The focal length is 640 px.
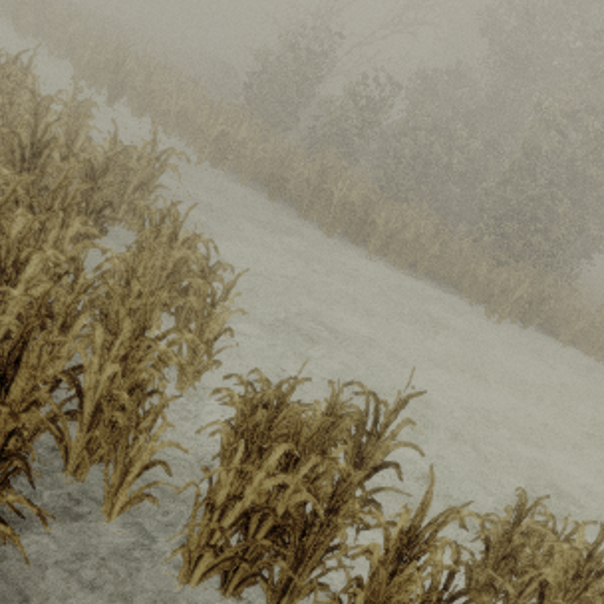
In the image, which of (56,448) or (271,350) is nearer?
(56,448)

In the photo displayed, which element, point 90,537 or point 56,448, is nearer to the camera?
point 90,537

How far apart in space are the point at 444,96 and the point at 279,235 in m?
15.4

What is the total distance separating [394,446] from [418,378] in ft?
19.2

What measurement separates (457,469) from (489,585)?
3.12 m

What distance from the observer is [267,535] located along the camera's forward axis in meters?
4.40

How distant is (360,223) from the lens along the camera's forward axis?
65.8 ft

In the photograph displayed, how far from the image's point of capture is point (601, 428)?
1371cm

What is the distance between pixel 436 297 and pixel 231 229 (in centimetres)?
656

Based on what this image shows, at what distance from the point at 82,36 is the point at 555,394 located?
24881 millimetres

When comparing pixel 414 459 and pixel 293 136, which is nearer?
pixel 414 459

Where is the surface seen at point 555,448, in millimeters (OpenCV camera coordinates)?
(4785, 2750, 11231)

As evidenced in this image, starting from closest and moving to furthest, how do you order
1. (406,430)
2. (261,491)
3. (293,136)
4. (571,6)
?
(261,491) → (406,430) → (571,6) → (293,136)

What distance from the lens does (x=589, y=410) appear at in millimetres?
14655

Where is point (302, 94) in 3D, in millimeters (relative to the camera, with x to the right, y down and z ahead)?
(254, -8372, 27943)

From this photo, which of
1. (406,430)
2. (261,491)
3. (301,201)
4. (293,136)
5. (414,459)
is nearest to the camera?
(261,491)

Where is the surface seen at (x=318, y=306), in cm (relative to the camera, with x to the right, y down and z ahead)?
(41, 16, 1292)

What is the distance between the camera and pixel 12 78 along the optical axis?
1251cm

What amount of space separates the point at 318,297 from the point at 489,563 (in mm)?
8413

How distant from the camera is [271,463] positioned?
170 inches

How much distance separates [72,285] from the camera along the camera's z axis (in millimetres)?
6355

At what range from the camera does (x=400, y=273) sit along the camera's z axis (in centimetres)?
1945

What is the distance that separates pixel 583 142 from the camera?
69.2 ft
